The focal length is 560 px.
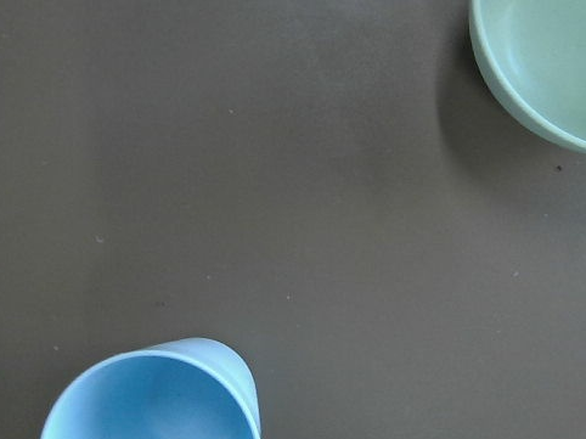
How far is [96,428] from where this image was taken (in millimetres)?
233

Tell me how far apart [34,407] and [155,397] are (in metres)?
0.059

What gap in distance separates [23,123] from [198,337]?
0.140 meters

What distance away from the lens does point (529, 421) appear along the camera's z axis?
0.904ft

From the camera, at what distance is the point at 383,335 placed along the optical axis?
0.918 feet

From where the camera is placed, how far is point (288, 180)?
0.932ft

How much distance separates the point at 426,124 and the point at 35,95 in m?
0.200

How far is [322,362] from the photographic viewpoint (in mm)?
280

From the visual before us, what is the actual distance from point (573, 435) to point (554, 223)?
104 mm

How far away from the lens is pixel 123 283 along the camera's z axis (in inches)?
11.22

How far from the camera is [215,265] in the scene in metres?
0.284

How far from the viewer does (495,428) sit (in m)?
0.276

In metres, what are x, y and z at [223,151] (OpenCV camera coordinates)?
(-0.035, -0.035, 0.286)

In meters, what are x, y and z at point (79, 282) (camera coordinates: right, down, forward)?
(-0.106, 0.031, 0.286)

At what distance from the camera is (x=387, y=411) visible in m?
0.278

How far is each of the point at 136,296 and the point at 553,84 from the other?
233mm

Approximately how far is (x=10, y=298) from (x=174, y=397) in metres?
0.095

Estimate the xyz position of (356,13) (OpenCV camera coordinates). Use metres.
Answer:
(0.033, -0.107, 0.286)
